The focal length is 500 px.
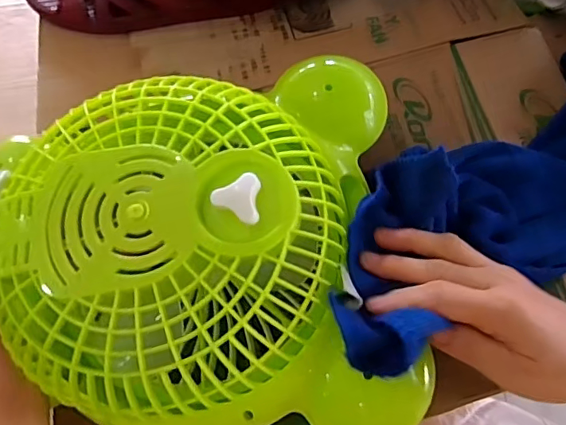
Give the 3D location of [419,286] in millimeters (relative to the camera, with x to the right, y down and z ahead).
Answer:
(81, 43, 289)

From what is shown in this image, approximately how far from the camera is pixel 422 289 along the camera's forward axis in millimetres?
287

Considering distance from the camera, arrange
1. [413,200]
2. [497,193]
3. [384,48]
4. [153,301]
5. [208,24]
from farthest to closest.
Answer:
[208,24], [384,48], [497,193], [413,200], [153,301]

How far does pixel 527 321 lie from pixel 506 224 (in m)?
0.097

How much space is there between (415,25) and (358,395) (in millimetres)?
325

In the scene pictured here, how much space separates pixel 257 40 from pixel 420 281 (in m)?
0.289

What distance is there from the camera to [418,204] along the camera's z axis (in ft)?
1.042

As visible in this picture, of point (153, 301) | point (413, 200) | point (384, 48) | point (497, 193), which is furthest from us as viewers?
point (384, 48)

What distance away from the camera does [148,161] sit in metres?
0.273

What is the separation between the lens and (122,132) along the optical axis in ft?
0.923

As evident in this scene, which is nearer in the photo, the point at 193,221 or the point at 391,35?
the point at 193,221

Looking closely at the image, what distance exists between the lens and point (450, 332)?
283mm

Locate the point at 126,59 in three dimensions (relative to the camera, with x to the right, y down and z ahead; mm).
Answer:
(-141, -143, 475)

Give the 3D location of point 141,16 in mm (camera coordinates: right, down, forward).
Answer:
(-131, -187, 480)

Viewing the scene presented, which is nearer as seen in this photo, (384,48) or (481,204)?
(481,204)

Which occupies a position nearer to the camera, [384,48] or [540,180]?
[540,180]

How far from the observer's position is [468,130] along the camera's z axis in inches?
15.78

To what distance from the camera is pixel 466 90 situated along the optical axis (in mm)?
410

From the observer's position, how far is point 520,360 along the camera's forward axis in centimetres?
27.3

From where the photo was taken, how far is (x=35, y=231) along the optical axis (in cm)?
27.5

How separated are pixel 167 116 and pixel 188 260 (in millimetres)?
81

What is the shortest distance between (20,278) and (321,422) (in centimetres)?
18.5

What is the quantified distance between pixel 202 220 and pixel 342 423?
15.6 cm
